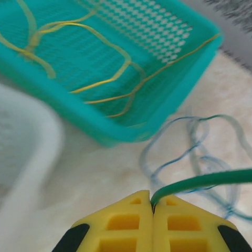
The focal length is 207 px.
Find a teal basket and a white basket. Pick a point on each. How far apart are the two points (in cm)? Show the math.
Teal basket: pixel (119, 134), depth ≈ 16.5 cm
White basket: pixel (24, 152), depth ≈ 17.6 cm
Offset in the image plane ≈ 8.5 cm
Depth offset = 17.6 - 16.5 = 1.1 cm
Distance = sqrt(offset in the image plane^2 + depth offset^2) = sqrt(8.5^2 + 1.1^2) = 8.6 cm
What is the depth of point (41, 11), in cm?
35.8
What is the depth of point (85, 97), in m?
0.29
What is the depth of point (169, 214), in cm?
7.2
